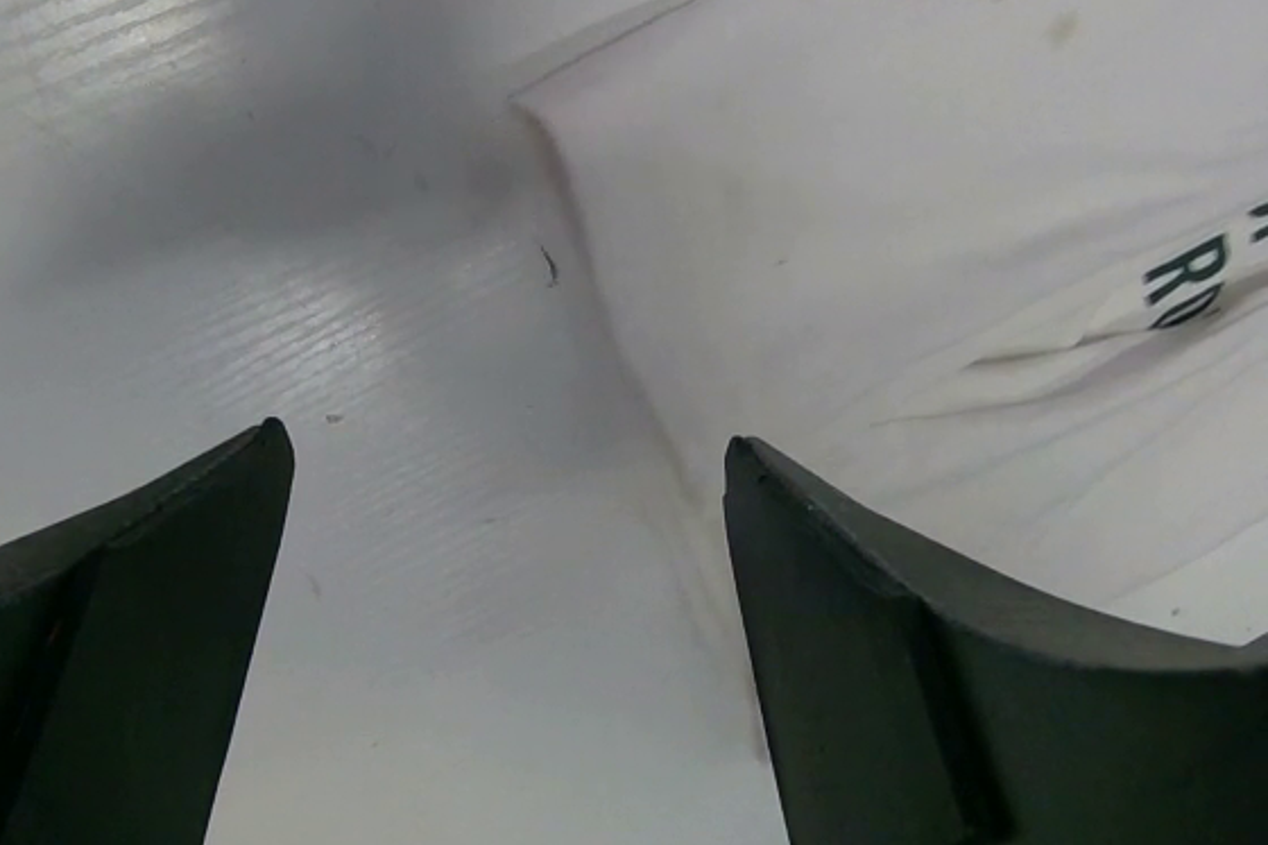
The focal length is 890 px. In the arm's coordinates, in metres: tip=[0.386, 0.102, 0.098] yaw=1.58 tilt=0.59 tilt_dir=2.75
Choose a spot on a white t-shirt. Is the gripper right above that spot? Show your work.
White t-shirt: pixel (922, 193)
Spot straight below the gripper: (435, 305)
Offset right in the image: about 0.139 m
Offset up in the image: about 0.025 m
Image right, in the arm's axes = (cos(yaw), sin(yaw)) = (cos(1.58), sin(1.58)) = (-0.009, 1.000)
Image up, in the arm's axes = (-sin(yaw), cos(yaw)) = (-1.000, -0.009)
Move = offset right * image right + offset up * image up = 0.139 * (-0.009, 1.000) + 0.025 * (-1.000, -0.009) = (-0.026, 0.139) m
New position = tip + move = (0.386, 0.102) + (-0.026, 0.139) = (0.360, 0.241) m
Distance to move = sqrt((-0.026)^2 + 0.139^2) = 0.141 m
Lined up (within 0.02 m)? 0.141 >= 0.02, so no
